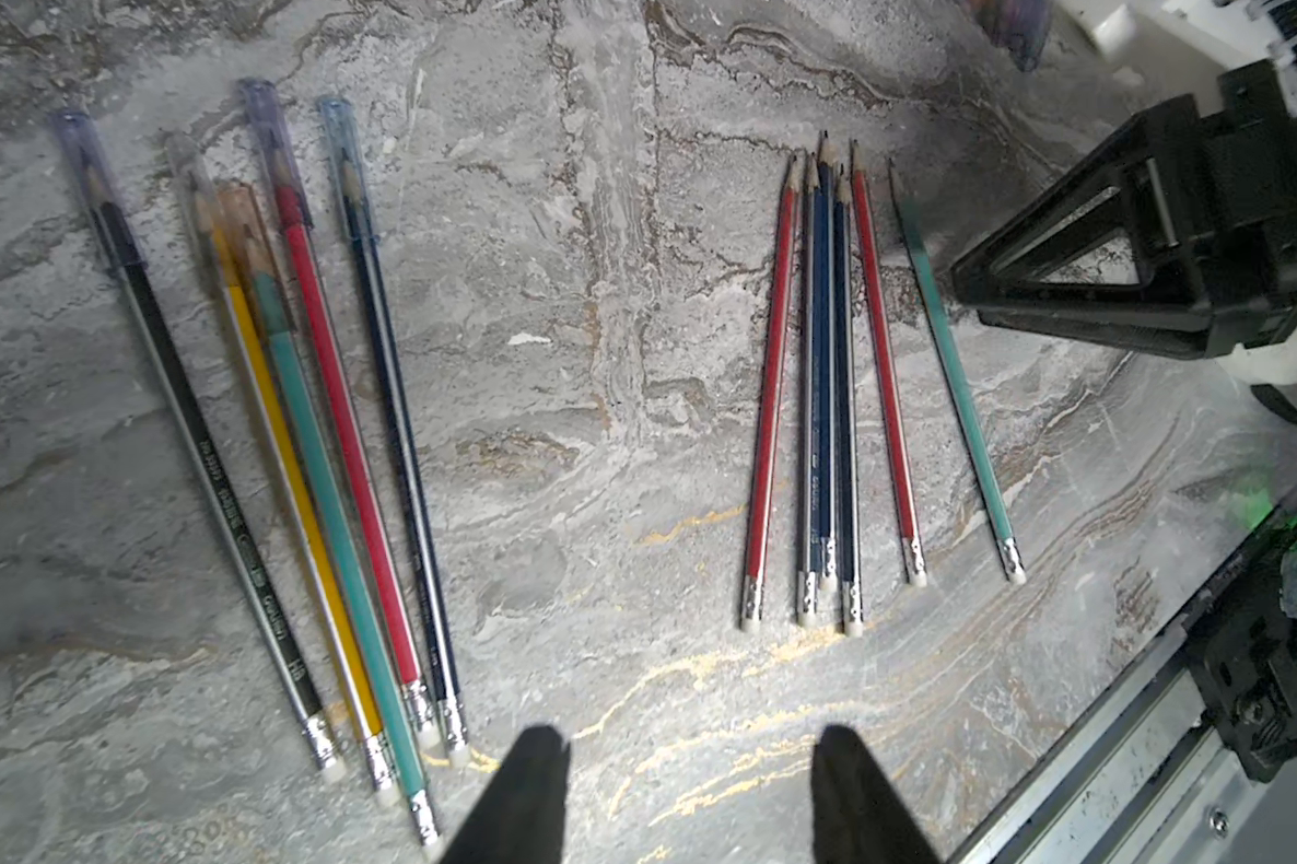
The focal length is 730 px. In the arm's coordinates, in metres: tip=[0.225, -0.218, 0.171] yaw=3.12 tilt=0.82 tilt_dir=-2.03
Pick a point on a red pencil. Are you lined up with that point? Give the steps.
Red pencil: pixel (787, 208)
Going straight down, the gripper lands at: (492, 650)
Error right in the picture ≈ 0.111 m
Error up in the picture ≈ 0.160 m
Picture right, in the arm's axes = (cos(yaw), sin(yaw)) = (cos(3.12), sin(3.12)) = (-1.000, 0.022)
Picture up, in the arm's axes = (-sin(yaw), cos(yaw)) = (-0.022, -1.000)
Move = error right * picture right + error up * picture up = 0.111 * (-1.000, 0.022) + 0.160 * (-0.022, -1.000) = (-0.115, -0.158) m
Goal = tip + move = (0.225, -0.218) + (-0.115, -0.158) = (0.110, -0.376) m
Length of the move = sqrt((-0.115)^2 + (-0.158)^2) = 0.195 m
Lined up (within 0.02 m)? 0.195 >= 0.02, so no
